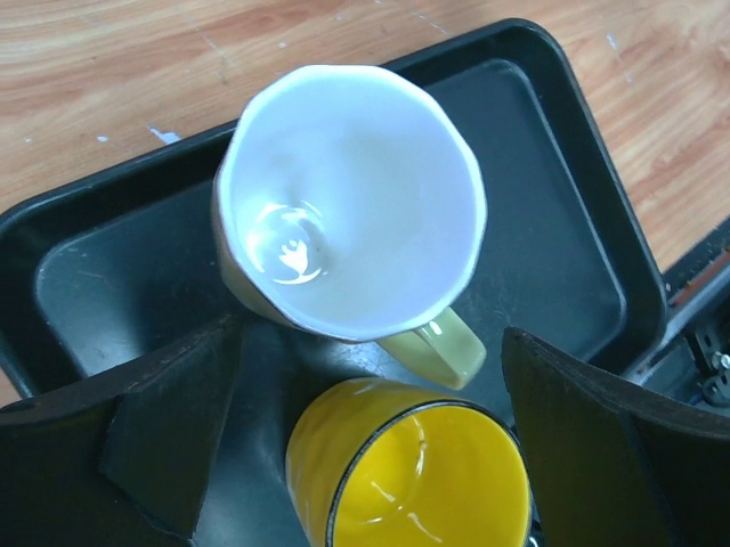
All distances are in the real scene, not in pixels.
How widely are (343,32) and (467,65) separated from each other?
8.1 centimetres

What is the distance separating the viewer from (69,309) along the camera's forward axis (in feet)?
0.631

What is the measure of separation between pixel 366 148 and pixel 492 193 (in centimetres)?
15.6

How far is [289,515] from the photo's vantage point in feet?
0.731

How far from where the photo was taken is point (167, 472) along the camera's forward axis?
0.097 metres

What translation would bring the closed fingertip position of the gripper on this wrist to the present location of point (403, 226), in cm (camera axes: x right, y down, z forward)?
(1.2, -3.7, 1.0)

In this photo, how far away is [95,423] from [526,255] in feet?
0.880

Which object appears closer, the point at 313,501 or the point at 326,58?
the point at 313,501

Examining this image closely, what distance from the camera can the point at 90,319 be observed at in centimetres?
19.5

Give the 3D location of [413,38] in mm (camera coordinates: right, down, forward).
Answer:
(25, -147, 271)

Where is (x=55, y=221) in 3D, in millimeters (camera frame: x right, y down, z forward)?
(-131, -23, 182)

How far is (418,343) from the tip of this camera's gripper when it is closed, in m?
0.027

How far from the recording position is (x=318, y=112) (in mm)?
132

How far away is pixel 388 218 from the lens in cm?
16.3

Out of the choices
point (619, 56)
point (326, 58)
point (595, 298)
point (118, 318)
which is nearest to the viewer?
point (118, 318)

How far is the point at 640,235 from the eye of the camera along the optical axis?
0.303 meters

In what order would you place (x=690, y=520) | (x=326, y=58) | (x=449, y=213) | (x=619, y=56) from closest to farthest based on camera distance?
(x=690, y=520), (x=449, y=213), (x=326, y=58), (x=619, y=56)

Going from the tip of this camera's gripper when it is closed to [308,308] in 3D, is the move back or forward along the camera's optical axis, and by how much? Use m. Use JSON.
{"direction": "back", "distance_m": 0.021}

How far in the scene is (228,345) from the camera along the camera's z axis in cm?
13.7

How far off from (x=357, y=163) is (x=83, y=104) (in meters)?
0.139

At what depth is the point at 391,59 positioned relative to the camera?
264mm

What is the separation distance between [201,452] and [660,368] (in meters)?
0.351

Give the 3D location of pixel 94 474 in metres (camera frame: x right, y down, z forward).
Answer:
(-0.045, 0.032, 0.072)

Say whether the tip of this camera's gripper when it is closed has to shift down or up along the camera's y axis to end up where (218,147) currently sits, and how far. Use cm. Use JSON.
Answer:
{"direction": "up", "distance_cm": 7.9}

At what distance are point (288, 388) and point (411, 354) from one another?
0.079 meters

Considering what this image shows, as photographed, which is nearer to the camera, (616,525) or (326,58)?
(616,525)
